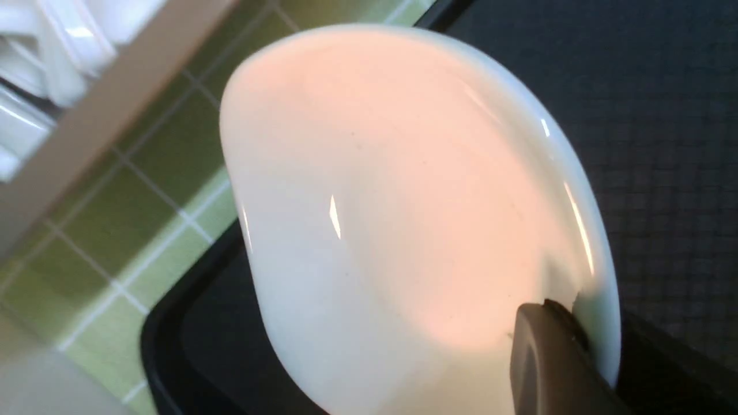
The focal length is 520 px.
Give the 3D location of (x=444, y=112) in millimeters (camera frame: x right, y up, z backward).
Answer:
(18, 25, -126)

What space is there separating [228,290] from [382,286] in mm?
108

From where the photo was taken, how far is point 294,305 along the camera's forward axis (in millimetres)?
172

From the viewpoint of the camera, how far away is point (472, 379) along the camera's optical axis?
149 mm

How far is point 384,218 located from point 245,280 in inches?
4.36

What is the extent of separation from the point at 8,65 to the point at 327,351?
16.4cm

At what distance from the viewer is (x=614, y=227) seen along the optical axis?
0.796 ft

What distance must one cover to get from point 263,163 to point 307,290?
0.044m

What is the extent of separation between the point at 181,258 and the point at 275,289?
9.3 cm

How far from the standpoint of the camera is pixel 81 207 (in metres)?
0.242

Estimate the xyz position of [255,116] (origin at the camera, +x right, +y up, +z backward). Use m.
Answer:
(-0.035, 0.029, -0.156)

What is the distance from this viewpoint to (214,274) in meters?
0.241

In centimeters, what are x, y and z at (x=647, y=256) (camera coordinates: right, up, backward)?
(12.8, -2.0, -24.4)

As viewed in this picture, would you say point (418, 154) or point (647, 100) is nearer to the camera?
point (418, 154)

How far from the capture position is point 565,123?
0.236 meters

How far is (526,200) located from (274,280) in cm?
8.9

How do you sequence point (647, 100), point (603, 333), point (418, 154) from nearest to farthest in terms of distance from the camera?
point (603, 333)
point (418, 154)
point (647, 100)

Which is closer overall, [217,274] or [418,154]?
[418,154]

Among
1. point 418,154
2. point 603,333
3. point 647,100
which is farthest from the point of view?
point 647,100

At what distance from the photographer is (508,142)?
118 millimetres

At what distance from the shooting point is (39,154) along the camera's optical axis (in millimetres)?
155

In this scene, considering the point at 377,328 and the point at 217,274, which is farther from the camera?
the point at 217,274

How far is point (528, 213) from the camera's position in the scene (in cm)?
12.4
